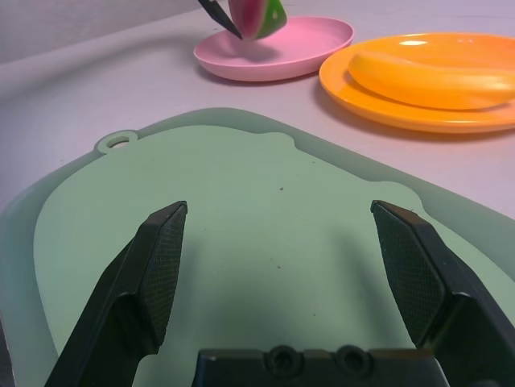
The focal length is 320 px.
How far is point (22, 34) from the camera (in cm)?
56.1
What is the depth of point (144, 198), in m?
0.220
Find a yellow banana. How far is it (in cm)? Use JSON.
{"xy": [405, 81], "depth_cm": 25.2}
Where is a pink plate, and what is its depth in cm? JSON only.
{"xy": [295, 52], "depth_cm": 39.6}
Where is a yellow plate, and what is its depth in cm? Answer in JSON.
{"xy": [453, 48], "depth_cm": 32.5}
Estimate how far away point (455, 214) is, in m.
0.177
